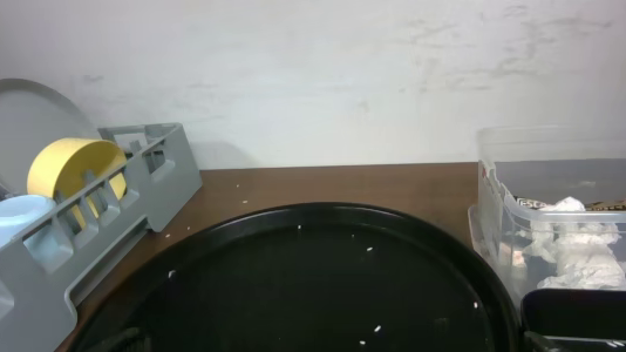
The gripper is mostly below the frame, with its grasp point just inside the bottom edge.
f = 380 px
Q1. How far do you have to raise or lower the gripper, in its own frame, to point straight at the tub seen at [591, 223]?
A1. down 4.2 cm

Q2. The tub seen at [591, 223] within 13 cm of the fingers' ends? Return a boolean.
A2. false

